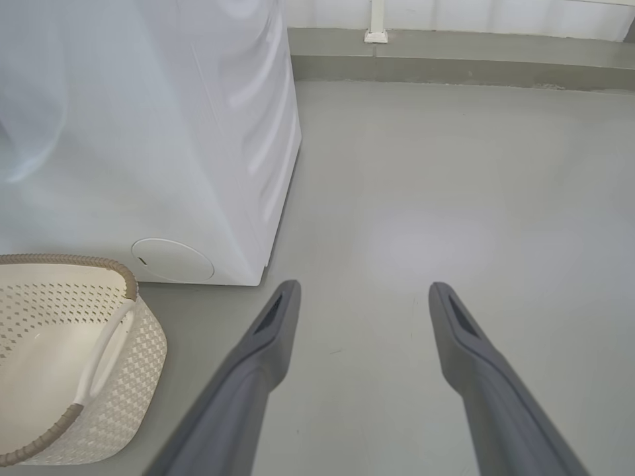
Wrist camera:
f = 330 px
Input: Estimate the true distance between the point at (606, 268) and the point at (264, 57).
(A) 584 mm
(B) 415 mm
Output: A
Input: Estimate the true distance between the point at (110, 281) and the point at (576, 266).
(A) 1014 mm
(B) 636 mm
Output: B
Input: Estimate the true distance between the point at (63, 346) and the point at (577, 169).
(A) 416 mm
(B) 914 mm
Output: B
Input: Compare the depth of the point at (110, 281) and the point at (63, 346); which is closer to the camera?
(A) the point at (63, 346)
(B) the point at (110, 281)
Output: B
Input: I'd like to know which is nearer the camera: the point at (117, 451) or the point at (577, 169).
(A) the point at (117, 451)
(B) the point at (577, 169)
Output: A
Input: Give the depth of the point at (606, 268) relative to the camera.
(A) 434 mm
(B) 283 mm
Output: A
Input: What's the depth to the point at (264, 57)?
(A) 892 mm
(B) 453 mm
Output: B
